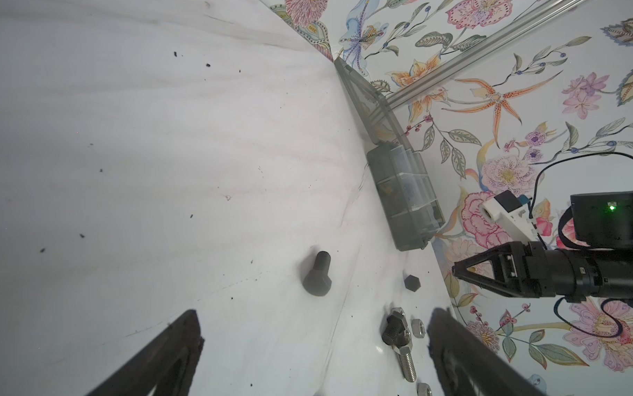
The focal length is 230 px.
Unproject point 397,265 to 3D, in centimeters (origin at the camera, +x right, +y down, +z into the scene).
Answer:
(14.5, 11.2, 42.4)

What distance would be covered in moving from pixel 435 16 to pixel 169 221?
655 millimetres

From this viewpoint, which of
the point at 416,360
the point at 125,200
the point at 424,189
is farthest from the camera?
the point at 424,189

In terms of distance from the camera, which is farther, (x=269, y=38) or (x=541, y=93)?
(x=541, y=93)

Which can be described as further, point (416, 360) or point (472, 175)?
point (472, 175)

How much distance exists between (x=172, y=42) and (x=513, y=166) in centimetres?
77.2

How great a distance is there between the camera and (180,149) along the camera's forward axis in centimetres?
17.3

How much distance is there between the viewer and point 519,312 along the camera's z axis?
2.022ft

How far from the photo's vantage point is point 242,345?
166 millimetres

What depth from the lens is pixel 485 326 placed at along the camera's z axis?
0.66 metres

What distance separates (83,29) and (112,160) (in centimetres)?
8.5

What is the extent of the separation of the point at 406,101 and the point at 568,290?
610 millimetres

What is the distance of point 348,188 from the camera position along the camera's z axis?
364 mm

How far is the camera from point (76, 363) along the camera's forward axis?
106 millimetres

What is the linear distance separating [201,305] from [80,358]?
56 mm

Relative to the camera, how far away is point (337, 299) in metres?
0.26

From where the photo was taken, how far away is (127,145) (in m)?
0.15

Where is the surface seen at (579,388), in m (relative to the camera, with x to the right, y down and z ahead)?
(0.610, 0.411, 0.556)

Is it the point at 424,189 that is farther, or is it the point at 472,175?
the point at 472,175

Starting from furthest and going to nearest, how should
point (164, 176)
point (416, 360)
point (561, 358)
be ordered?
point (561, 358), point (416, 360), point (164, 176)

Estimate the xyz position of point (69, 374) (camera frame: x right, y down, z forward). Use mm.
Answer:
(-108, 72, 104)

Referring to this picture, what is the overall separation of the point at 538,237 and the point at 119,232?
49.6 cm

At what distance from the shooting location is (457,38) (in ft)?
1.96
